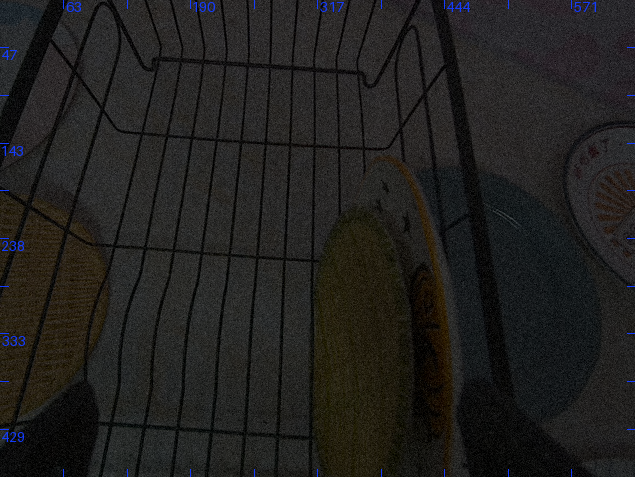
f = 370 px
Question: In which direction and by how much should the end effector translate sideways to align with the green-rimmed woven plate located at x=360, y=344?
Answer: right: 49 mm

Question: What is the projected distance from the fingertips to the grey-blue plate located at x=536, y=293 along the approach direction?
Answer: about 211 mm

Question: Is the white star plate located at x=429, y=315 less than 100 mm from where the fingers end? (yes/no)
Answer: yes

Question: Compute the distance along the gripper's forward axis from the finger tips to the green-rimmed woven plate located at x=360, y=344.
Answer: about 88 mm

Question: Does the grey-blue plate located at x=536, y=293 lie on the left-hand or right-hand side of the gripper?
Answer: right

